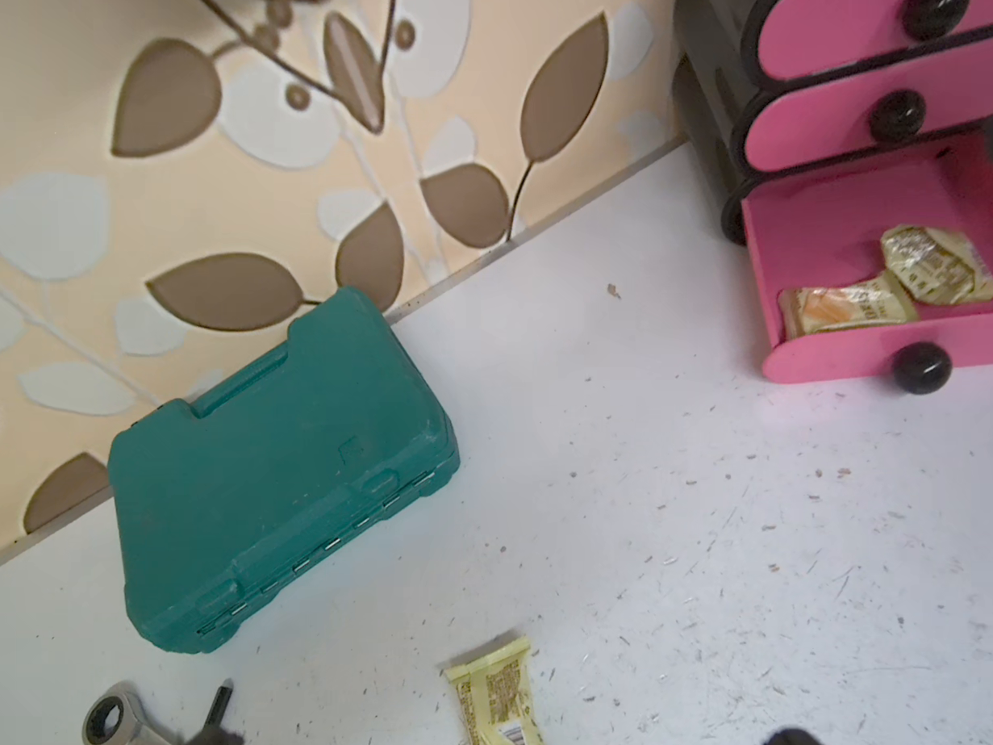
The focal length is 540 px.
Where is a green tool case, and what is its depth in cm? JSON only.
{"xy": [251, 476], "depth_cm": 38.4}
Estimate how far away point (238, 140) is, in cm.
38.5
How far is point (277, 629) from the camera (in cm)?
38.3
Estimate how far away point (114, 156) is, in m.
0.360
